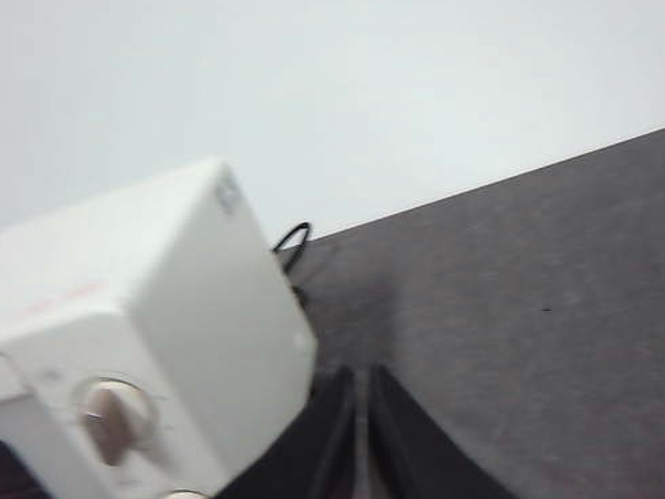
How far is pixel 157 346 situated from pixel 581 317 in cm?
32.2

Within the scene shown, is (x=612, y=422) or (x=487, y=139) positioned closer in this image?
(x=612, y=422)

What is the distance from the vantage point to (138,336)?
275 mm

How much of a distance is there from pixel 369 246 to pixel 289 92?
20.1cm

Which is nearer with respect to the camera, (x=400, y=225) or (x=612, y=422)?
(x=612, y=422)

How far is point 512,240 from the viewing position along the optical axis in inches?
23.47

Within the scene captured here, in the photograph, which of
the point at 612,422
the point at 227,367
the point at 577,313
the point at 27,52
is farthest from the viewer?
the point at 27,52

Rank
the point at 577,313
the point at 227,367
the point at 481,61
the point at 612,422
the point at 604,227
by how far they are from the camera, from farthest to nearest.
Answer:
the point at 481,61 → the point at 604,227 → the point at 577,313 → the point at 612,422 → the point at 227,367

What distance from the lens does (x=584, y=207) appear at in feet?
1.960

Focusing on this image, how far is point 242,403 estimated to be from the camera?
343 mm

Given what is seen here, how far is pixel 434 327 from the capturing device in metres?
0.518

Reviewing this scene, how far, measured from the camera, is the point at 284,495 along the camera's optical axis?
3.03 inches

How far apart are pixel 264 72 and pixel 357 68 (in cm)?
10.7

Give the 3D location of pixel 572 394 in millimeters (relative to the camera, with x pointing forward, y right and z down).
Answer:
(397, 157, 95)

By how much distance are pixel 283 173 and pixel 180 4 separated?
0.218 meters

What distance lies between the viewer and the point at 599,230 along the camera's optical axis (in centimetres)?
55.4

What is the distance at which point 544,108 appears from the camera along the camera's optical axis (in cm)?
68.2

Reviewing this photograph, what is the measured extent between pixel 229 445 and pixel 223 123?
1.608ft

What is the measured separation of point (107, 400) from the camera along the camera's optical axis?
0.279 m

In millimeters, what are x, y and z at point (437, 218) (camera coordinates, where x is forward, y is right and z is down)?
(701, 121, -36)

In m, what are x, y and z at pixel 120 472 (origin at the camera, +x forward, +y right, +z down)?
(0.311, -0.105, 0.111)

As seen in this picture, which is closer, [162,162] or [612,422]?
[612,422]

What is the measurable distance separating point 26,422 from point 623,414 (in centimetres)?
33.1
